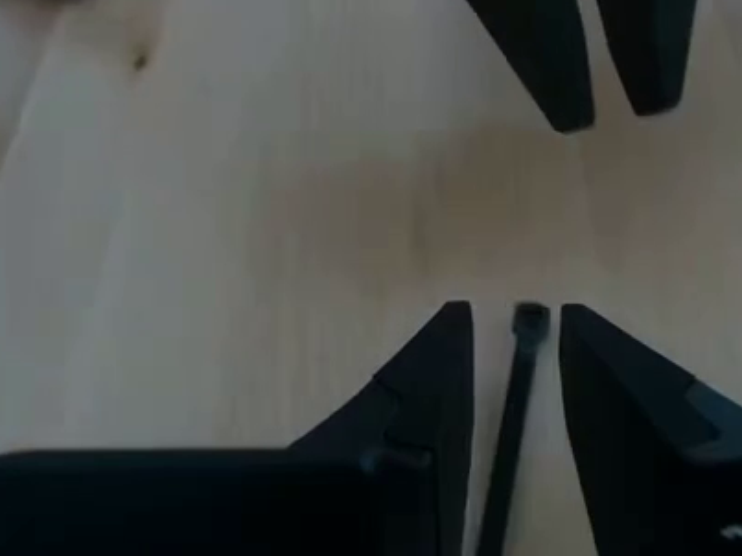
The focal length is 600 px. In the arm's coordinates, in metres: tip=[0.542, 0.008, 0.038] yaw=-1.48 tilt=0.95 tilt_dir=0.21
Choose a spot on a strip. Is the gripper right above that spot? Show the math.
Strip: pixel (516, 383)
Going straight down, the gripper lands at: (514, 379)
Error right in the picture ≈ 0.000 m
Error up in the picture ≈ -0.001 m
Picture right, in the arm's axes = (cos(yaw), sin(yaw)) = (cos(-1.48), sin(-1.48)) = (0.091, -0.996)
Picture up, in the arm's axes = (-sin(yaw), cos(yaw)) = (0.996, 0.091)
Move = error right × picture right + error up × picture up = 0.000 × (0.091, -0.996) + (-0.001) × (0.996, 0.091) = (-0.001, 0.000) m
Target = tip + move = (0.542, 0.008) + (-0.001, 0.000) = (0.541, 0.008) m
Length of the move = √((-0.001)² + 0.000²) = 0.001 m
Lined up (within 0.02 m)? 0.001 < 0.02, so yes
